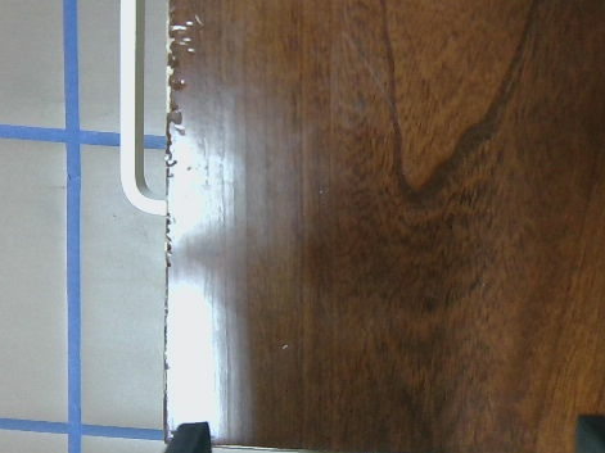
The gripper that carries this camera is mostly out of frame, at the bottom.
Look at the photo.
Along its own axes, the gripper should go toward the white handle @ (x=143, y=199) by 112 millimeters left and 51 millimeters up.
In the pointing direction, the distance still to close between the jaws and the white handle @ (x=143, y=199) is 141 millimeters.
